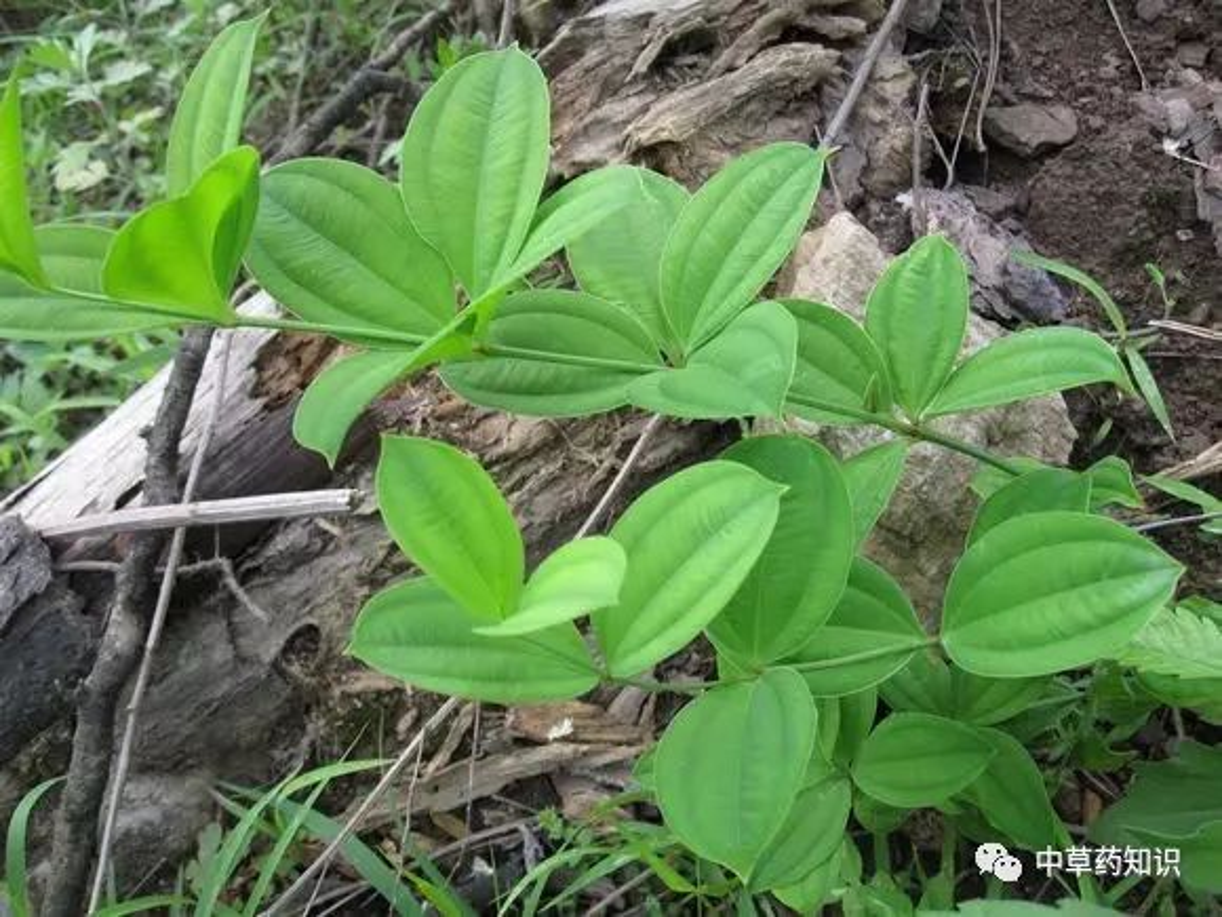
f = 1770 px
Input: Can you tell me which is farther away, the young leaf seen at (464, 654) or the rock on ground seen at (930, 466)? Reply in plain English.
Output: My answer is the rock on ground.
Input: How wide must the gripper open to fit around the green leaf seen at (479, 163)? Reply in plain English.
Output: Approximately 33 millimeters.
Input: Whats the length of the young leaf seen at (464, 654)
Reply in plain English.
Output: Roughly 54 millimeters.
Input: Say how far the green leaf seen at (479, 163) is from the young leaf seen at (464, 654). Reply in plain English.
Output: It comes to 110 millimeters.
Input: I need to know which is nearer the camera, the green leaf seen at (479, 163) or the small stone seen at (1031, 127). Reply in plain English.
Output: The green leaf is in front.
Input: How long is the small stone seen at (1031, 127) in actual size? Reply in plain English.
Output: around 31 millimeters
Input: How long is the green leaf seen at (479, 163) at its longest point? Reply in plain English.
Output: Looks like 55 millimeters.
